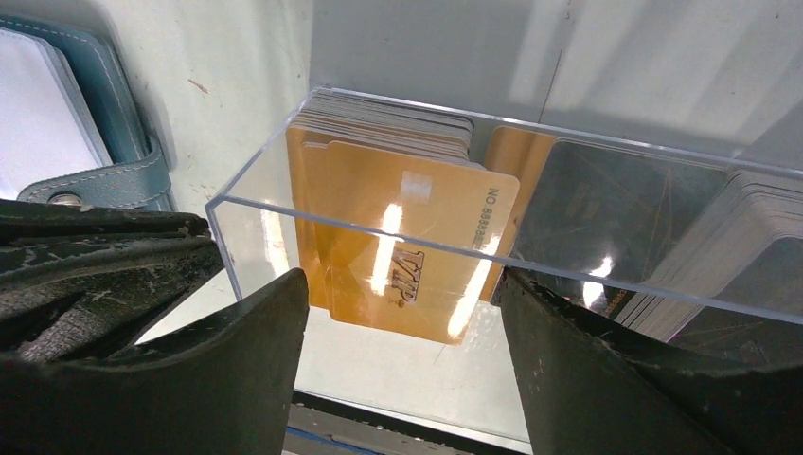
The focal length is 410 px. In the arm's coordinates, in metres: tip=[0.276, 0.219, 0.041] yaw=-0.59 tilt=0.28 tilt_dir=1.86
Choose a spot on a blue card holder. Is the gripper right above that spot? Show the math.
Blue card holder: pixel (129, 185)
Where the gripper would land: (403, 276)
Offset right in the image ≈ -0.110 m
Offset up in the image ≈ 0.022 m
Image right, in the arm's axes = (cos(yaw), sin(yaw)) = (cos(-0.59), sin(-0.59)) = (0.831, -0.556)
Image up, in the arm's axes = (-sin(yaw), cos(yaw)) = (0.556, 0.831)
Move = offset right × image right + offset up × image up = -0.110 × (0.831, -0.556) + 0.022 × (0.556, 0.831) = (-0.079, 0.079) m
Target = tip + move = (0.276, 0.219) + (-0.079, 0.079) = (0.197, 0.298) m
Length of the move = √((-0.079)² + 0.079²) = 0.112 m
Lined up (within 0.02 m)? 0.112 ≥ 0.02, so no
